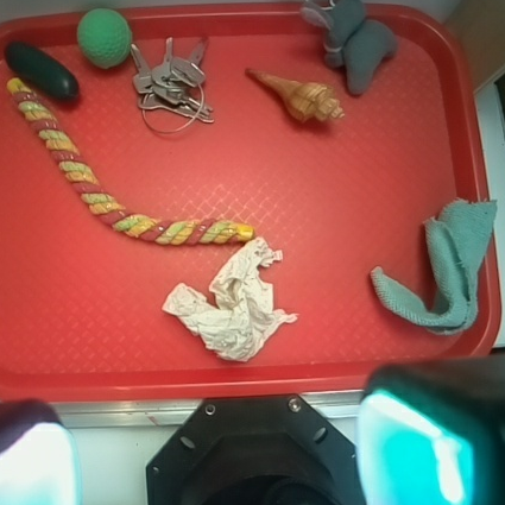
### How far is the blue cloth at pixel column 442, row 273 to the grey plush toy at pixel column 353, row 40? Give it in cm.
It comes to 20.5 cm.

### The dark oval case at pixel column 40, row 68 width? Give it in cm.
Roughly 2.7 cm.

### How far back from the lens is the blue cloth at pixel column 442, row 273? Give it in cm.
Roughly 30.2 cm from the viewpoint.

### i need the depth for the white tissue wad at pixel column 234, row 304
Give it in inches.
Close to 12.1 in.

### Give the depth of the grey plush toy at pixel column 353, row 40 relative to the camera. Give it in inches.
Depth: 12.4 in.

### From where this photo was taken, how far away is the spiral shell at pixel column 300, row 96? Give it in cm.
Estimated at 31.2 cm.

